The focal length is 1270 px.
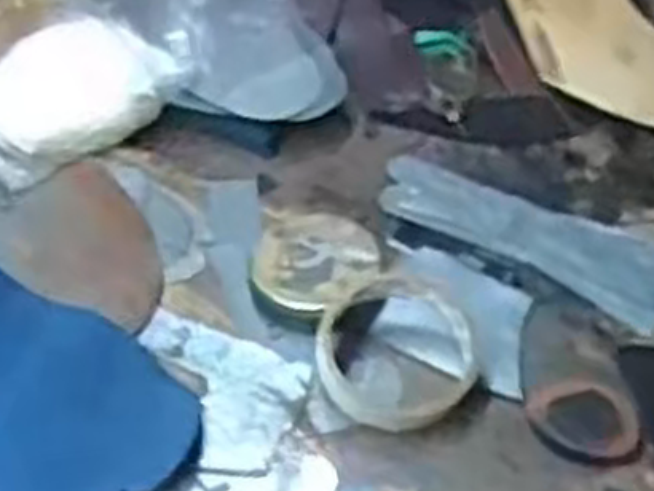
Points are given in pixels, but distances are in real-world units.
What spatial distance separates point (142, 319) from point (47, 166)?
13.8cm

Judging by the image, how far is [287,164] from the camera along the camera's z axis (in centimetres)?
85.1

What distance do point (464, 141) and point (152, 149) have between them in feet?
0.686

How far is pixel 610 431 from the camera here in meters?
0.676

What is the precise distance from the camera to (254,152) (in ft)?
2.804

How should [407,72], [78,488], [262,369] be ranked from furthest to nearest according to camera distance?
[407,72] → [262,369] → [78,488]

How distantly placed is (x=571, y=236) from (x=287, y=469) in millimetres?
246

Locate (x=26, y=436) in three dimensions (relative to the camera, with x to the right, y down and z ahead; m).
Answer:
(-0.163, 0.103, 0.673)

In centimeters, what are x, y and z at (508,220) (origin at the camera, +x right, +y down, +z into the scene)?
(11.2, -1.5, 81.1)

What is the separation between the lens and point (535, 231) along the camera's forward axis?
2.644 ft

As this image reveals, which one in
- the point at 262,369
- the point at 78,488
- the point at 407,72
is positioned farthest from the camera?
the point at 407,72

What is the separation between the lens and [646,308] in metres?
0.768

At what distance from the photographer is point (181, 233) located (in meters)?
0.784

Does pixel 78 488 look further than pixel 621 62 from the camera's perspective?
No

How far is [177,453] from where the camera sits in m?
0.659

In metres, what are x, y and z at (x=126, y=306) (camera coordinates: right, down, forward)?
(-0.118, 0.036, 0.742)

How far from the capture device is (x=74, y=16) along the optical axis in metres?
0.816

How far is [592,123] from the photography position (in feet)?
2.866

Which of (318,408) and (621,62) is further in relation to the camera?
(621,62)

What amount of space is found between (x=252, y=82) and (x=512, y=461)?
311 millimetres

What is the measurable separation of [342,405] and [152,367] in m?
0.110

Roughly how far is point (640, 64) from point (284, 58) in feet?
0.740

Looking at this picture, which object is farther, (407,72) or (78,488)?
(407,72)
